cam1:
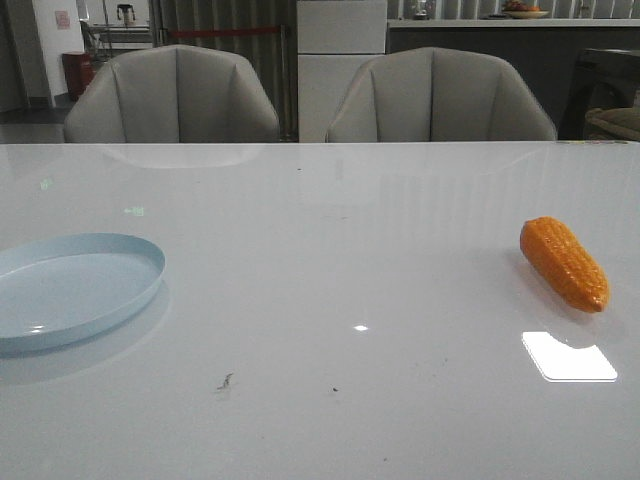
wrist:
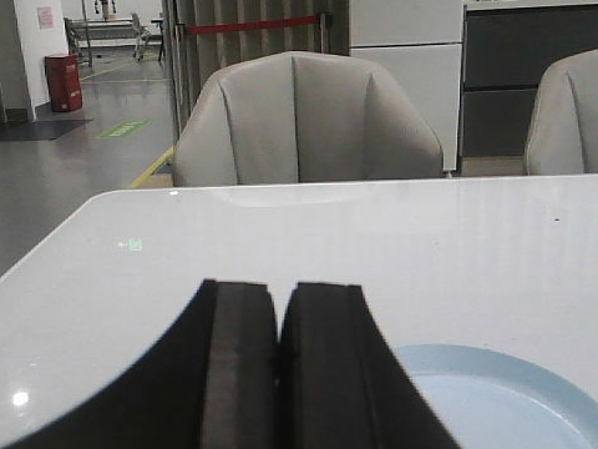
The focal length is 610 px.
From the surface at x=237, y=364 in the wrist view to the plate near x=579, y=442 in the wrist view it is 368 millimetres.
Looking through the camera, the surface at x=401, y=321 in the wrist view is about 536 millimetres away.
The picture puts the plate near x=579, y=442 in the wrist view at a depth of 391 millimetres.
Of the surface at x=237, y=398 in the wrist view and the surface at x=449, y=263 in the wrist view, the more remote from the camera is the surface at x=449, y=263 in the wrist view.
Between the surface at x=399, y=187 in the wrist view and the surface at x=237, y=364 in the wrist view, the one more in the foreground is the surface at x=237, y=364 in the wrist view.
